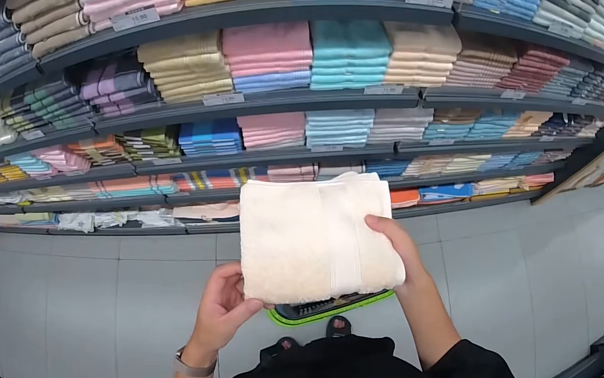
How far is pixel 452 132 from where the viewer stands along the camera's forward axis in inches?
37.35

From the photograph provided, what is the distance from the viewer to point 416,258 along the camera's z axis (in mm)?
378

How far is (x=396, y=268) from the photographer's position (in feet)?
1.17

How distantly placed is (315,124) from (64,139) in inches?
31.56

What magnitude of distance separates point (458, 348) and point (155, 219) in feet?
4.75

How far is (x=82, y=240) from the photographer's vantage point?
1.63m

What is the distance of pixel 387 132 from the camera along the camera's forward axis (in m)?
0.94

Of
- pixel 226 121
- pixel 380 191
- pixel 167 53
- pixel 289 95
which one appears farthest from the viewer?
pixel 226 121

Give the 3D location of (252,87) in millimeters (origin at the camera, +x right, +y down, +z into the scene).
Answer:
(-119, -246, 706)

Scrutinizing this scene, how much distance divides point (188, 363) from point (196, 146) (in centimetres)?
70.1

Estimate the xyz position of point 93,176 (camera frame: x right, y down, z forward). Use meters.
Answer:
(-0.800, -0.043, 0.981)

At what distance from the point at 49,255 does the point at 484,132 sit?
261.6 cm

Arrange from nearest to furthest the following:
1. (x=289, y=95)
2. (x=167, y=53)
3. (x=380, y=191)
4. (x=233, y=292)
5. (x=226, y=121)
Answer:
(x=233, y=292)
(x=380, y=191)
(x=167, y=53)
(x=289, y=95)
(x=226, y=121)

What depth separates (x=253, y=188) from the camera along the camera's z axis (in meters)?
0.41

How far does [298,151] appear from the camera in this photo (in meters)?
1.00

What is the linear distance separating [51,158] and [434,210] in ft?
5.72

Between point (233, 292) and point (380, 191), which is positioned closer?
point (233, 292)

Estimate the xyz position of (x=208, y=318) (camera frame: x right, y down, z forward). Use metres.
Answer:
(-0.111, 0.156, 0.332)

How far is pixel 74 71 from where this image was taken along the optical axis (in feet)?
1.99

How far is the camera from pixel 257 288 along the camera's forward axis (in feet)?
1.08

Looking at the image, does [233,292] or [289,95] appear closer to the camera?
[233,292]

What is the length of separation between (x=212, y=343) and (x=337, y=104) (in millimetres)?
644
